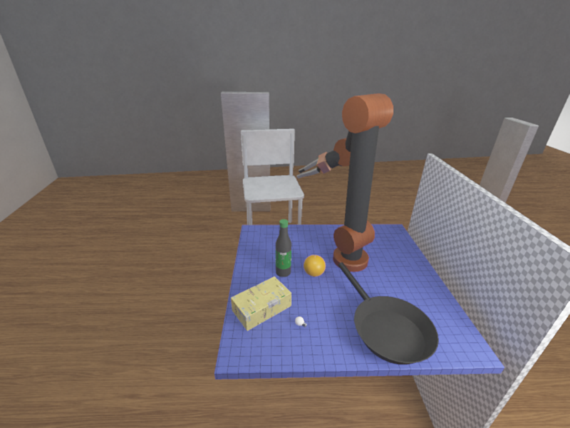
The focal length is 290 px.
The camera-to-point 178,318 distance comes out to 173.8 cm.
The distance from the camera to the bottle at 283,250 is 105.4 cm.
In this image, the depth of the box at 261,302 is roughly 92.2 cm.
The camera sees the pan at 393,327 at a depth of 91.5 cm.
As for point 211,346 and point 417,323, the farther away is point 211,346.
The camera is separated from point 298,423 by 126.0 cm.
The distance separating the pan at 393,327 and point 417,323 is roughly 7.9 cm.
